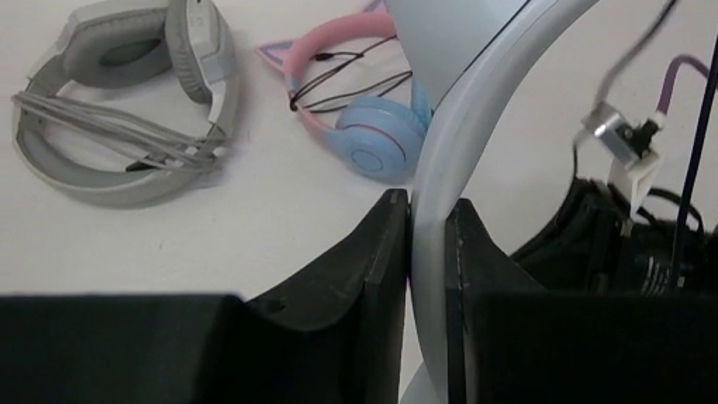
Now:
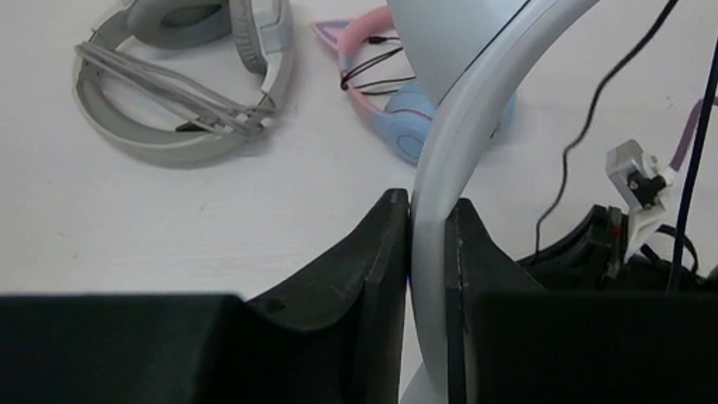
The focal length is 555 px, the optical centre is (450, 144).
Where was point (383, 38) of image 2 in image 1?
[330, 54]
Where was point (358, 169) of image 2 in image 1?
[316, 188]
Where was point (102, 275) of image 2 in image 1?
hidden
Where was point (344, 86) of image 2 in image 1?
[293, 107]
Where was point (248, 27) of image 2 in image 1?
[188, 59]
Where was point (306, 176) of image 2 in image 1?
[264, 201]
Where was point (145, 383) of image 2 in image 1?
on the gripper
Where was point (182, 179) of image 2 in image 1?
[138, 219]
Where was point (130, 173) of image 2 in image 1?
[83, 220]
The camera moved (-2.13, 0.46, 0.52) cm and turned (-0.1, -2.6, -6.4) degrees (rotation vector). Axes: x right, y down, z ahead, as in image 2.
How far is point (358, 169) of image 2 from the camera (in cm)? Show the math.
Same point in image 1: (316, 188)
Lens distortion: small
Corrected for the turn = (316, 188) rotated by (0.1, 2.6, 6.4) degrees = (338, 173)
Shift in x = 338 - 358 = -20 px
Pixels from centre = 338 - 450 = -112 px
Depth = (focal length × move right - pixels from centre × move ahead) / shift = (555 × (-2.13) - (-112) × 0.52) / (-20) = (-1182.15 - (-58.24)) / (-20) = -1123.91 / (-20) = 56.2 cm
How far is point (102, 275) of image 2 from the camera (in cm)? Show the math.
Same point in image 1: hidden, so can't triangulate
Estimated depth ≈ 47.2 cm
